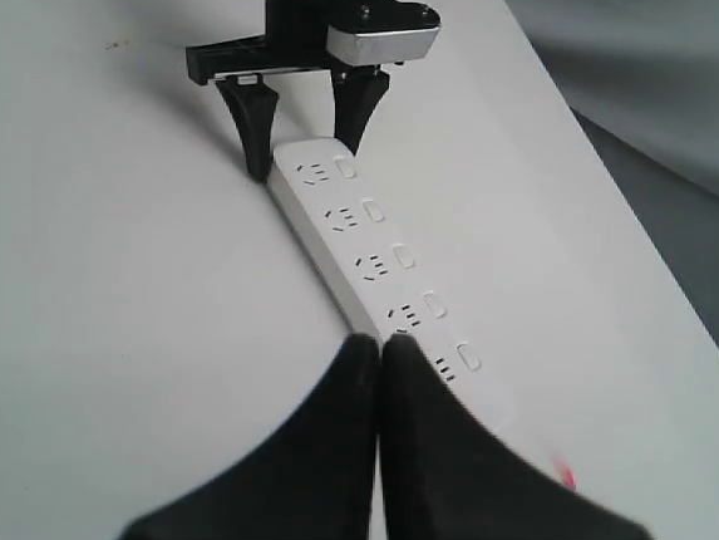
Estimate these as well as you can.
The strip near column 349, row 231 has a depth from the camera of 42.6 cm.
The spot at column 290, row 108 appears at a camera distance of 51.0 cm.
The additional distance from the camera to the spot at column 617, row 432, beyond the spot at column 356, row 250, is 7.5 cm.
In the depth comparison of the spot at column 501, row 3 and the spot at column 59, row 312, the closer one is the spot at column 59, row 312.
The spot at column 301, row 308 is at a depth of 41.1 cm.
